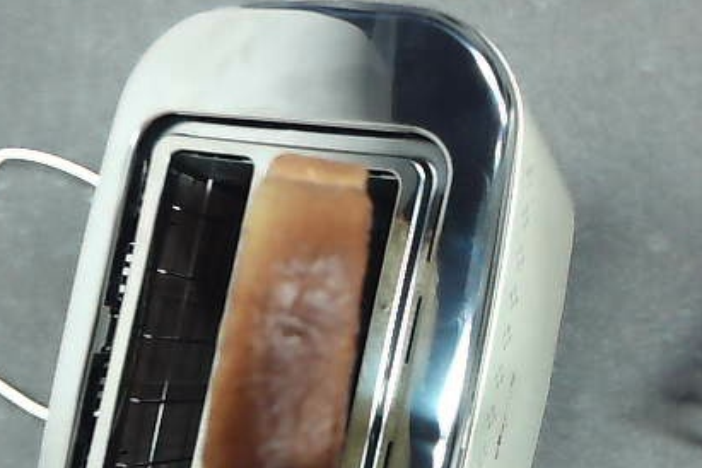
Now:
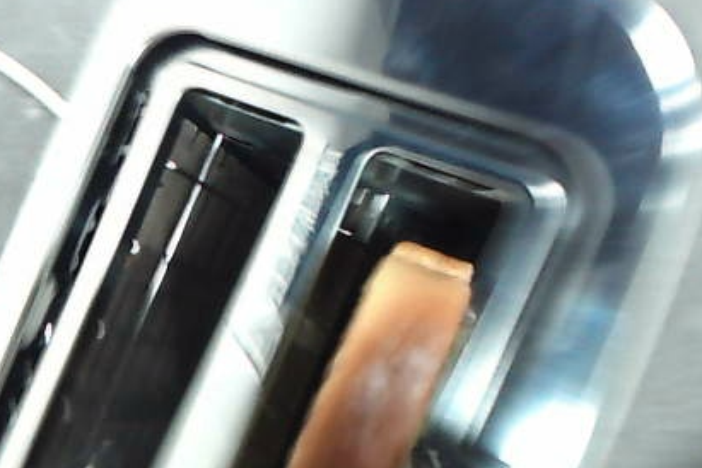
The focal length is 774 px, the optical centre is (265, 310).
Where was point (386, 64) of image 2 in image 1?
[302, 104]
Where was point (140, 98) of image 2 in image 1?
[145, 165]
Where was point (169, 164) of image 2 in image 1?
[176, 207]
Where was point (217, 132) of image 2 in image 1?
[208, 178]
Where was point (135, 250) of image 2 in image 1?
[162, 274]
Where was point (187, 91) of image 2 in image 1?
[174, 153]
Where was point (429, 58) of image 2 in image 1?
[329, 94]
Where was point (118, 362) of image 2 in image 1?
[168, 362]
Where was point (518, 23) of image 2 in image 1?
[383, 56]
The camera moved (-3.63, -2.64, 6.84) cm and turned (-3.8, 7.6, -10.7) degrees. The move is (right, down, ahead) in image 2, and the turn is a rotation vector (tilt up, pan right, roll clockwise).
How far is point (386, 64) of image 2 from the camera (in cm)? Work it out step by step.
Same point in image 1: (302, 104)
Lens distortion: small
Without the rotation = (302, 104) rotated by (3.8, -7.6, 10.7) degrees = (243, 49)
Shift in x = 243 - 386 = -143 px
Pixels from centre = 243 - 265 = -22 px
Depth = (focal length * move right - pixels from centre * move ahead) / shift = (774 * (-3.63) - (-22) * 6.84) / (-143) = (-2809.62 - (-150.48)) / (-143) = -2659.14 / (-143) = 18.6 cm
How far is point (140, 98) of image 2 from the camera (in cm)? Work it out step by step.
Same point in image 1: (145, 165)
Lens distortion: small
Without the rotation = (145, 165) rotated by (3.8, -7.6, 10.7) degrees = (70, 76)
Shift in x = 70 - 140 = -70 px
Pixels from centre = 70 - 265 = -195 px
Depth = (focal length * move right - pixels from centre * move ahead) / shift = (774 * (-3.63) - (-195) * 6.84) / (-70) = (-2809.62 - (-1333.8)) / (-70) = -1475.82 / (-70) = 21.1 cm
